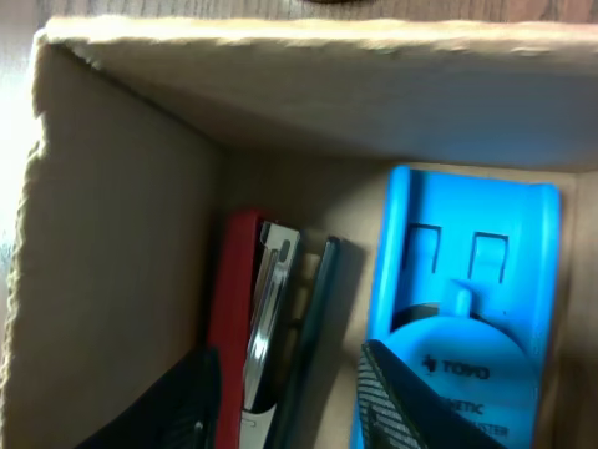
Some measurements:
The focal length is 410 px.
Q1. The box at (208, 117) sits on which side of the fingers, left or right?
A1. Left

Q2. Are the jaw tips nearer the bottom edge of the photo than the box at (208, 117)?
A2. Yes

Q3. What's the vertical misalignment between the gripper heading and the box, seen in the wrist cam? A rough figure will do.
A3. Up by 2 in

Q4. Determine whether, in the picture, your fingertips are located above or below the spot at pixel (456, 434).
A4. Above

